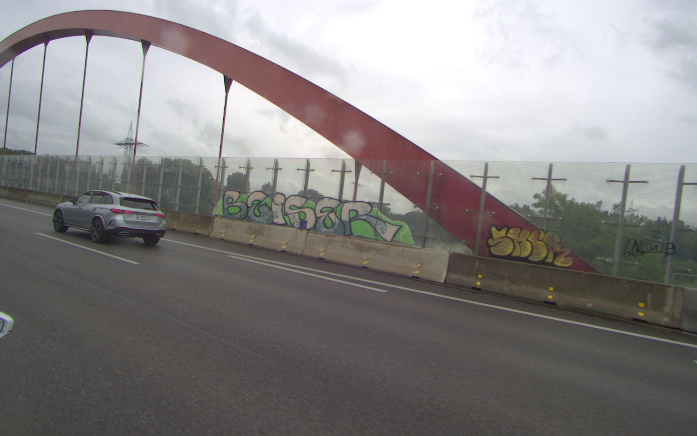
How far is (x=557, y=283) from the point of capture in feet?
33.3

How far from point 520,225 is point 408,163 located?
4.81 metres

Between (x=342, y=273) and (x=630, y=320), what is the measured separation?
7.81 meters

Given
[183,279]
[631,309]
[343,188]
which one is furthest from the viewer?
[343,188]

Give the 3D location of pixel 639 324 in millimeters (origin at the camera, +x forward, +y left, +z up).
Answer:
(9033, -7306, -2341)

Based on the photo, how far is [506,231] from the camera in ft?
39.2

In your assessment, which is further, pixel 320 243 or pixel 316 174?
pixel 316 174

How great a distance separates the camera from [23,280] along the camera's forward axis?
5.60m

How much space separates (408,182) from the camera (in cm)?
1445

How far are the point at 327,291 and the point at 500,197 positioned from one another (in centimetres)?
755

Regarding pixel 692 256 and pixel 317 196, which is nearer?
pixel 692 256

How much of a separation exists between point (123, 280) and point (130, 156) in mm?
21823

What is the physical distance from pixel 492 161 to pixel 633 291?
5.42m

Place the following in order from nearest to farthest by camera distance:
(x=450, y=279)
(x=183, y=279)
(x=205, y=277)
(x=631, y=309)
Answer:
(x=183, y=279) < (x=205, y=277) < (x=631, y=309) < (x=450, y=279)

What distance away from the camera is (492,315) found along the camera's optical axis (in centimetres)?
790

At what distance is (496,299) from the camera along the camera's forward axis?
10.3 meters

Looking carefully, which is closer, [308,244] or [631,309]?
[631,309]

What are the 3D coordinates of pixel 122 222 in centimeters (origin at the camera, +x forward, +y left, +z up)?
(1054, 669, 15)

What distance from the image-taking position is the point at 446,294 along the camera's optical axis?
33.0ft

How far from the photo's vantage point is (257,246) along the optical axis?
53.1ft

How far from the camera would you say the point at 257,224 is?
1648 centimetres

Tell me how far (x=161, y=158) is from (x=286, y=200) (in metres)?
11.1

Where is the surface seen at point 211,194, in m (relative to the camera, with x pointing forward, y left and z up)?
(19.93, 7.71, 1.79)
